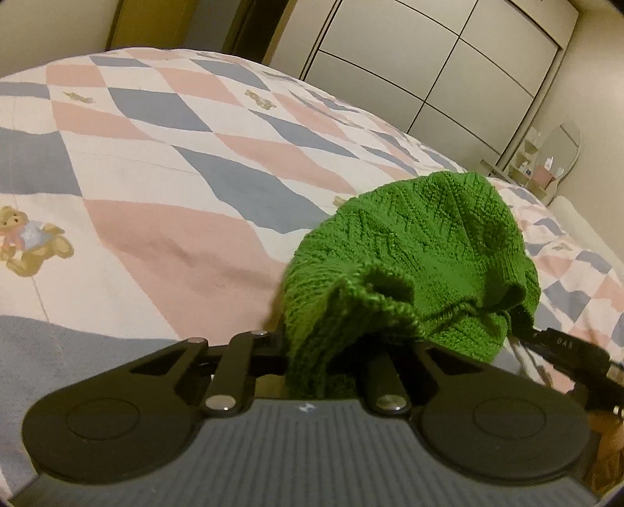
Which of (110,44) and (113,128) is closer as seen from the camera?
(113,128)

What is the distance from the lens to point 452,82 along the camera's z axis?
170.5 centimetres

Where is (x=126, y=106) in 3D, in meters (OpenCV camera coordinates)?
(-0.279, -0.218, 0.344)

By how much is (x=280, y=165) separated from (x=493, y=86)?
2244 mm

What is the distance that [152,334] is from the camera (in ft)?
0.405

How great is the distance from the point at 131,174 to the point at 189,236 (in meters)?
0.089

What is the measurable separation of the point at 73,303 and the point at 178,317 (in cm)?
5.8

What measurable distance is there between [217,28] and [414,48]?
7.413 feet

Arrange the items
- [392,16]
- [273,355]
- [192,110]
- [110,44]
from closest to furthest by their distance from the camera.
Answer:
[273,355] < [192,110] < [110,44] < [392,16]

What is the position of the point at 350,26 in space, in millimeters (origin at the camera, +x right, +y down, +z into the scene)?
(304, -1566, 1593)

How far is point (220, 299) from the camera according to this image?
166 millimetres

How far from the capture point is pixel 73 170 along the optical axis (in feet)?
0.581

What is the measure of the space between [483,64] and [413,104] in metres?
0.707

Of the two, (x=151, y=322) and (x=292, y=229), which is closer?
(x=151, y=322)

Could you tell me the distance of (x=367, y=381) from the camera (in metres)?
0.068

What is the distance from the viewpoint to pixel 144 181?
21.2 cm

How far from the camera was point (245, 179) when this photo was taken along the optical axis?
1.007 ft

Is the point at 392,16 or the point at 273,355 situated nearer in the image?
the point at 273,355

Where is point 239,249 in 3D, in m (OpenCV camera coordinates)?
(-0.050, 0.001, 0.209)

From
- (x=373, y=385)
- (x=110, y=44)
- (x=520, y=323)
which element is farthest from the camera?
(x=110, y=44)

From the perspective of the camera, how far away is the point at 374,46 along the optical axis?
1.662 m

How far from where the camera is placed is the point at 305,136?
51.4cm

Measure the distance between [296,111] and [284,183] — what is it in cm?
35.3
